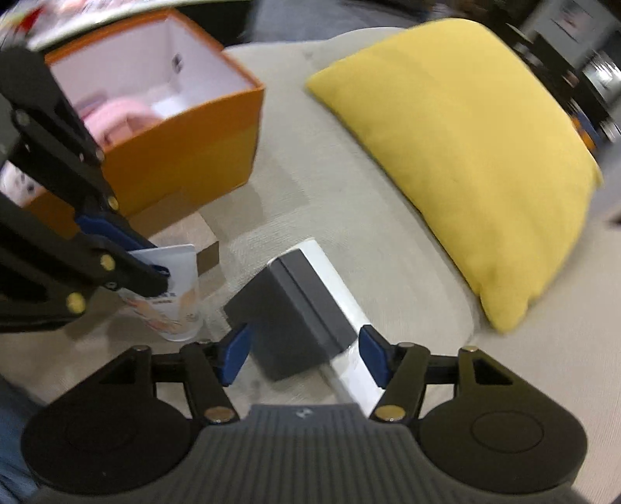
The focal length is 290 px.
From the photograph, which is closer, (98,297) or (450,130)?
(98,297)

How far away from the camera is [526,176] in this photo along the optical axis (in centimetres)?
24.6

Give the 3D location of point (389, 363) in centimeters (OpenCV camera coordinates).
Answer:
(2.7, 3.4, 9.9)

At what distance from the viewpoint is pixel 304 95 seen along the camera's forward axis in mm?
359

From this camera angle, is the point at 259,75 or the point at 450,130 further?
the point at 259,75

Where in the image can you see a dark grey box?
(295,322)

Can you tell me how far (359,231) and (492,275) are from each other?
0.505 ft

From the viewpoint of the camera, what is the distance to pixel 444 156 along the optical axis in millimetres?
273

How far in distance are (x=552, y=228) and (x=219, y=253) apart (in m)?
0.353

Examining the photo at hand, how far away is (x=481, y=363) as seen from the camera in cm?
8.0

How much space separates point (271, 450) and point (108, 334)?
220 millimetres

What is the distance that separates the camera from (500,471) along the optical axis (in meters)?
0.037

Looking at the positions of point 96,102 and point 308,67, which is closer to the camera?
point 96,102

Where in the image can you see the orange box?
(183, 155)

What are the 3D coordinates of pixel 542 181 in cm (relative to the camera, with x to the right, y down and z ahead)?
(25.7, -10.0, 24.2)

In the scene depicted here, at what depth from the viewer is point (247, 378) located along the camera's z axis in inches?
8.44

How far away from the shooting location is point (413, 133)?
0.940 feet

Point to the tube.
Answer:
(171, 287)

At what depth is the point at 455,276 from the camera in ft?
1.018

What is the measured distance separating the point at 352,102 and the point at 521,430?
1.211ft
